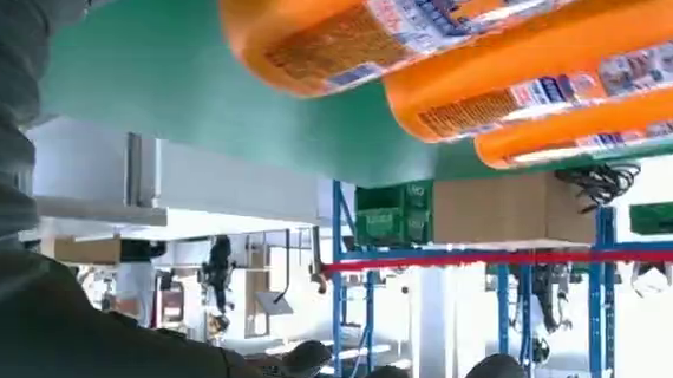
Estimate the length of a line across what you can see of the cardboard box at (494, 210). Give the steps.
Actual size: about 23.3 cm
Endpoints: (433, 210), (579, 210)
Apparent size = 579 - 433 = 146 px
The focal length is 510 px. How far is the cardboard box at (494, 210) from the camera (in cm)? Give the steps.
Depth = focal length * actual size / apparent size = 510 * 23.3 / 146 = 81.4 cm
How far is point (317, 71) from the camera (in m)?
0.23
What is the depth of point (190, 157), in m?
1.27
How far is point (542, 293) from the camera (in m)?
3.52
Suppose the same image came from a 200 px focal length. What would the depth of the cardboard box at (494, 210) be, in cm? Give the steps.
Depth = focal length * actual size / apparent size = 200 * 23.3 / 146 = 31.9 cm
